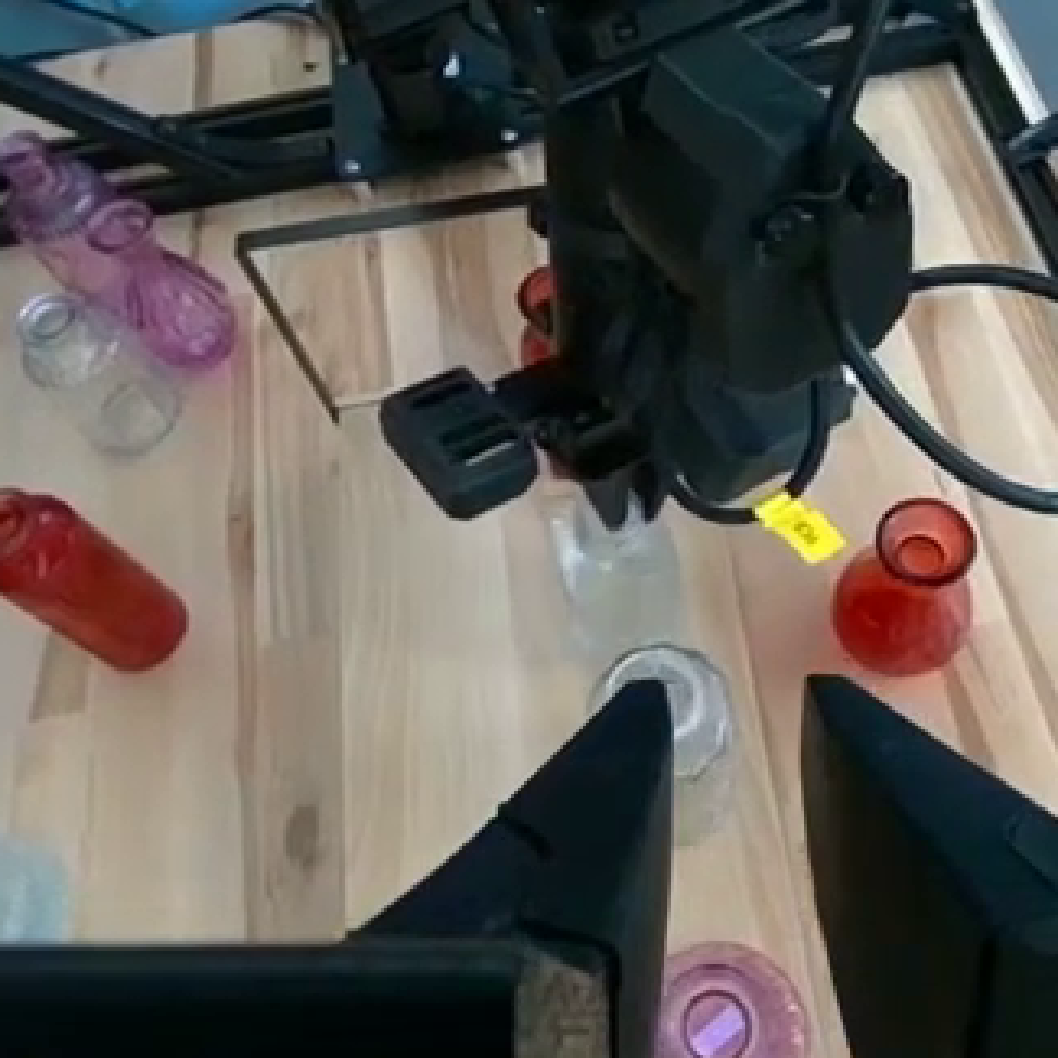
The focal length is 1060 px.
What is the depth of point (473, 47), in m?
0.71
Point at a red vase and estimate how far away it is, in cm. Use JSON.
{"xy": [900, 594], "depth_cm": 47.2}
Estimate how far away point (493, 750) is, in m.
0.50
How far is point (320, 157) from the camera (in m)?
0.72
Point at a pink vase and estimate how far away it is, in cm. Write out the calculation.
Position in the image: (164, 294)
Edges: (92, 225), (226, 359)
Size in pixels = √((226 - 92)² + (359 - 225)²) = 190 px
Real size ≈ 10.6 cm
Distance from the camera = focal length × real size / size in pixels = 1060 × 10.6 / 190 = 59.1 cm
